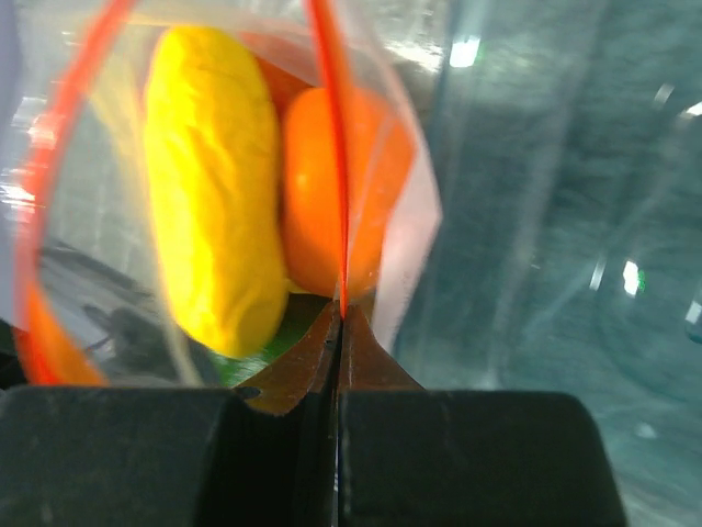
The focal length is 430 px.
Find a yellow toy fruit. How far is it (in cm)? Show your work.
Location: (211, 129)
Endpoints: (206, 27), (222, 354)
Span in the image = sqrt((222 - 206)^2 + (354 - 27)^2) = 327 px
Physical span ≈ 12.0 cm
Distance = focal length * physical span / span in the image = 430 * 12.0 / 327 = 15.8 cm
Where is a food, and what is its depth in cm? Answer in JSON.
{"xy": [310, 230], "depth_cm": 16.6}
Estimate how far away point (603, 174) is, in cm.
21.8
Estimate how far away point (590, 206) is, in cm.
22.5
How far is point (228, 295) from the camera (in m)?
0.150
